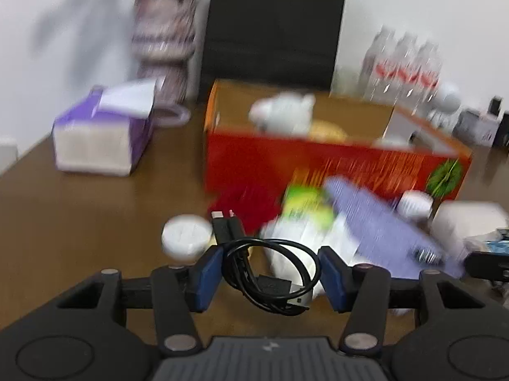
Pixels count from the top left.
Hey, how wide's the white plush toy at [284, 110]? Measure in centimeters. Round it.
6 cm or so.
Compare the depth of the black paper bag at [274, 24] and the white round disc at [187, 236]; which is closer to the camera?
The white round disc is closer to the camera.
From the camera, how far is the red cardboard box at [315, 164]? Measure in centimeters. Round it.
It's 31 cm away.
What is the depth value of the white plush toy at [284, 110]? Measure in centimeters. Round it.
Close to 30 cm.
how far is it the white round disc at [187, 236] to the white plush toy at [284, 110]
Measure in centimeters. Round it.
Approximately 15 cm.
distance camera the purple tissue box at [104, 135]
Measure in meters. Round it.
The camera is 0.30 m from the purple tissue box at [104, 135].
